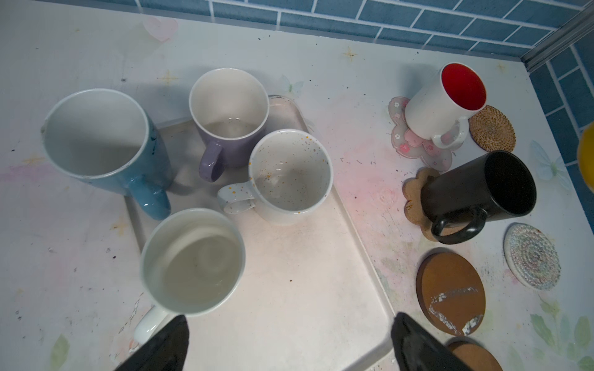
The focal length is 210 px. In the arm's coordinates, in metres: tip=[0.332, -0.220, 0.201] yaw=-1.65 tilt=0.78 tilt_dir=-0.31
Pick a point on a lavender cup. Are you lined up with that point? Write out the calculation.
Lavender cup: at (230, 104)
Where the gripper would land if lowered vertically: (259, 281)
Error right in the image ≈ -0.053 m
Error up in the image ≈ 0.226 m
Image right, in the arm's axes = (cos(yaw), sin(yaw)) = (cos(-1.65), sin(-1.65)) = (-0.079, -0.997)
Image up, in the arm's axes = (-sin(yaw), cos(yaw)) = (0.997, -0.079)
Move = error right × image right + error up × image up = -0.053 × (-0.079, -0.997) + 0.226 × (0.997, -0.079) = (0.230, 0.035) m
Target = tip + move = (0.332, -0.220) + (0.230, 0.035) = (0.562, -0.185) m
Length of the move = √(0.230² + 0.035²) = 0.233 m
Lined up (within 0.02 m)? 0.233 ≥ 0.02, so no
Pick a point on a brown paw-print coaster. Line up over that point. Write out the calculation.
Brown paw-print coaster: at (450, 290)
Where the gripper would land if lowered vertically: (259, 281)
Error right in the image ≈ 0.281 m
Error up in the image ≈ -0.016 m
Image right, in the arm's axes = (cos(yaw), sin(yaw)) = (cos(-1.65), sin(-1.65)) = (-0.079, -0.997)
Image up, in the arm's axes = (-sin(yaw), cos(yaw)) = (0.997, -0.079)
Move = error right × image right + error up × image up = 0.281 × (-0.079, -0.997) + (-0.016) × (0.997, -0.079) = (-0.038, -0.279) m
Target = tip + move = (0.332, -0.220) + (-0.038, -0.279) = (0.294, -0.499) m
Length of the move = √((-0.038)² + (-0.279)²) = 0.282 m
Lined up before the move (within 0.02 m)? 0.282 ≥ 0.02, so no
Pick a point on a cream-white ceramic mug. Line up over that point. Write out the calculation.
Cream-white ceramic mug: at (287, 187)
Where the gripper would land if lowered vertically: (259, 281)
Error right in the image ≈ 0.036 m
Error up in the image ≈ 0.120 m
Image right, in the arm's axes = (cos(yaw), sin(yaw)) = (cos(-1.65), sin(-1.65)) = (-0.079, -0.997)
Image up, in the arm's axes = (-sin(yaw), cos(yaw)) = (0.997, -0.079)
Move = error right × image right + error up × image up = 0.036 × (-0.079, -0.997) + 0.120 × (0.997, -0.079) = (0.117, -0.045) m
Target = tip + move = (0.332, -0.220) + (0.117, -0.045) = (0.449, -0.265) m
Length of the move = √(0.117² + (-0.045)²) = 0.125 m
Lined up before the move (within 0.02 m)? 0.125 ≥ 0.02, so no
